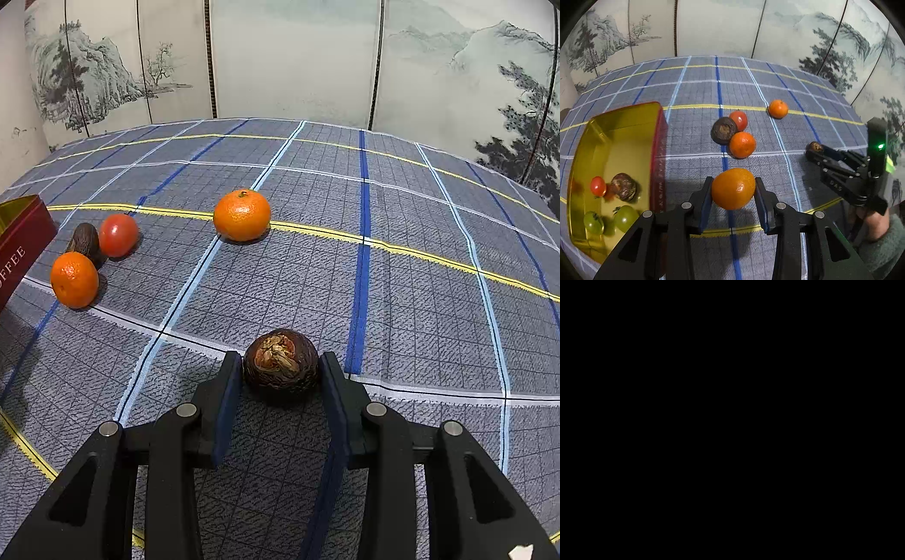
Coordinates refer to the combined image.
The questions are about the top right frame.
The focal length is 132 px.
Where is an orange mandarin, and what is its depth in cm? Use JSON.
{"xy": [733, 189], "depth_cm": 9.3}
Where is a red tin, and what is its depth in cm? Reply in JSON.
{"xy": [659, 151], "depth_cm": 15.4}
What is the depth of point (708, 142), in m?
0.205
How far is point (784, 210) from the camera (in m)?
0.069
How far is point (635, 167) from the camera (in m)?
0.160
